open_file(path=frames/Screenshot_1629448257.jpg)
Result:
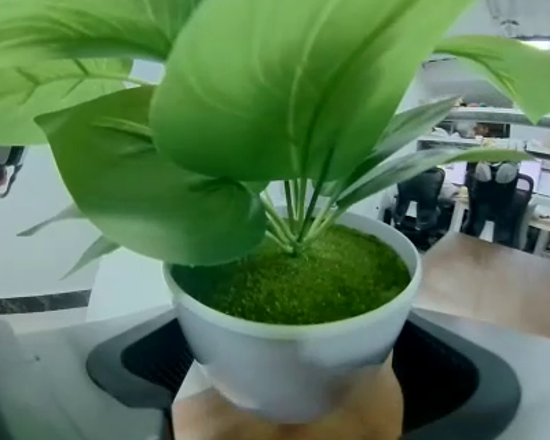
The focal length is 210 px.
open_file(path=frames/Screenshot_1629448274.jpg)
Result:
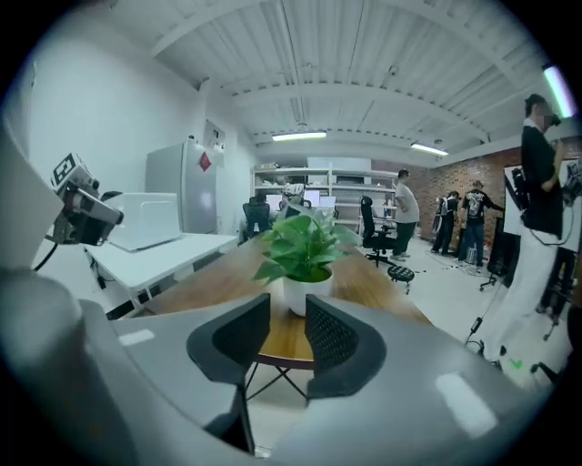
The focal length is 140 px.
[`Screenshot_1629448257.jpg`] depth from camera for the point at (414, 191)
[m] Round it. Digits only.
1.7
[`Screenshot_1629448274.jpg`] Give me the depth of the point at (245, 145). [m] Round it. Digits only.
3.0
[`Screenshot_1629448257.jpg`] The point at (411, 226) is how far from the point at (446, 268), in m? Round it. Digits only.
1.7
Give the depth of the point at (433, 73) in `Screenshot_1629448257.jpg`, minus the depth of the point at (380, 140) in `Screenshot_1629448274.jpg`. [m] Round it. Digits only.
-0.5
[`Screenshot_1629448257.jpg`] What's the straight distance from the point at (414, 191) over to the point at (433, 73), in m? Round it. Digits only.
2.4
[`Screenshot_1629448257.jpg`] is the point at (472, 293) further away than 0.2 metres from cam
yes
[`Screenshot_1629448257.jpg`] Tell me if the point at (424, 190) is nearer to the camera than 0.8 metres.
no
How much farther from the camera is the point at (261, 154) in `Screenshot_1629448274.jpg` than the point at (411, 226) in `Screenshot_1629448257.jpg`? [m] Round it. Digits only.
1.8
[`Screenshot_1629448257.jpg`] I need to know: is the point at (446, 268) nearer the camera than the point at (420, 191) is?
yes
